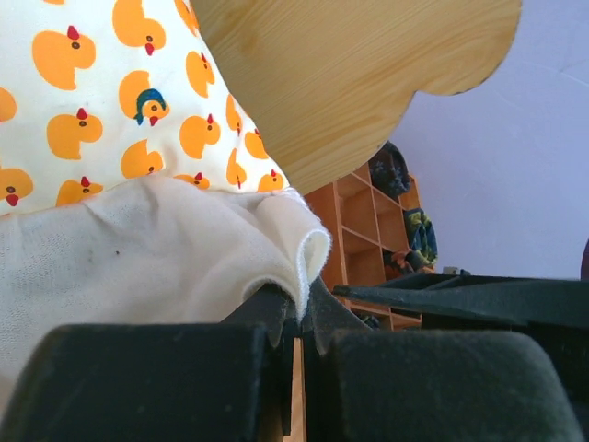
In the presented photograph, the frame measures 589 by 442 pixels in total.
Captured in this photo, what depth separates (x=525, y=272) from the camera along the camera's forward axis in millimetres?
580

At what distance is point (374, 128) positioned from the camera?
0.685ft

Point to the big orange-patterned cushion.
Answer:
[101, 101]

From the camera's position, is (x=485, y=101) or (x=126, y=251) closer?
(x=126, y=251)

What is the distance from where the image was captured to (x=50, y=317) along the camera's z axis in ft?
0.40

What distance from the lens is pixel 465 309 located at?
0.16 meters

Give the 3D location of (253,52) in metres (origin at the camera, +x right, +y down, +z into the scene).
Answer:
(-0.030, -0.109, 0.228)

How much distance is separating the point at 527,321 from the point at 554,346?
0.02m

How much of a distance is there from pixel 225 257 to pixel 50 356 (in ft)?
0.29

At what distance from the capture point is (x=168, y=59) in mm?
133

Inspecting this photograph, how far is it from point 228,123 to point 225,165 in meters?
0.02

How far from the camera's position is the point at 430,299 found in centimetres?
15.7

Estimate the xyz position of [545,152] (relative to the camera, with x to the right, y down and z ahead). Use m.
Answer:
(0.361, -0.106, 0.524)

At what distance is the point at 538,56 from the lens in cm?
49.7

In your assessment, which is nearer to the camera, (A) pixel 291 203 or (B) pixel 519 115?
(A) pixel 291 203

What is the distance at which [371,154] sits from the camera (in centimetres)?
21.6

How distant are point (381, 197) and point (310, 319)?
432 mm

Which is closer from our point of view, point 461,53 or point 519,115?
point 461,53
